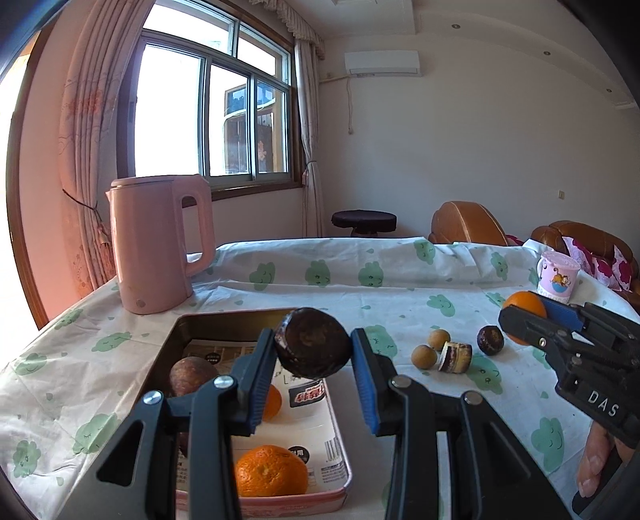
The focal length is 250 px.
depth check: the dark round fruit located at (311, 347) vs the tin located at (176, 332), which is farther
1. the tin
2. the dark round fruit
1
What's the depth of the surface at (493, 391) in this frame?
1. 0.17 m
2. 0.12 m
1
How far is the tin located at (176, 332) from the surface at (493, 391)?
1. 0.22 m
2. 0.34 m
2
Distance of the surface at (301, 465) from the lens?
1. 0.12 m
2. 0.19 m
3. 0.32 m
1
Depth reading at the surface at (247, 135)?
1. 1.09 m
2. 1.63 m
2
